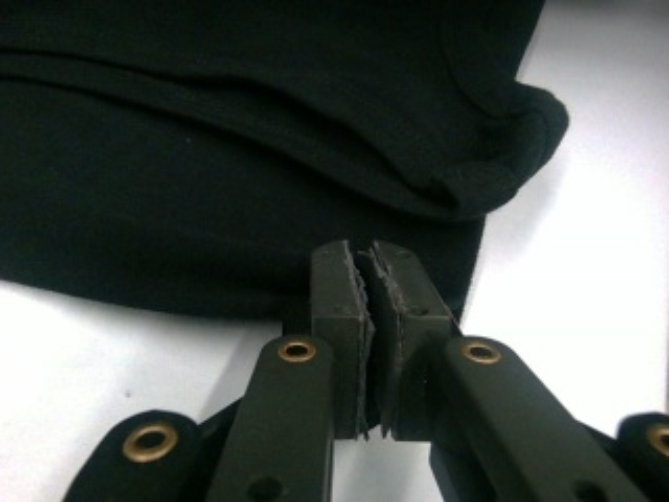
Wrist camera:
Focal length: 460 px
### Distance of the surface at x=578, y=220 relative to the surface at x=126, y=346? Measure in cm.
14.2 centimeters.

### Which one is less deep in the scene, the surface at x=540, y=183 or the surface at x=120, y=272?
The surface at x=120, y=272.

### How far away does the surface at x=24, y=137 sit from the point where this was shot? Measure in cm.
14.2 centimeters.

### Please estimate how far the surface at x=442, y=128 lies from the surface at x=67, y=34. Measure in cm.
14.3 centimeters.

### Quick one: depth of the surface at x=578, y=220? Measure in cm.
15.0 centimeters.

### Tell me if the surface at x=67, y=34 is nearer to the camera than 30 centimeters.
Yes.

### What is the distance between the camera and the surface at x=126, y=346? Measure in cm.
11.6 centimeters.

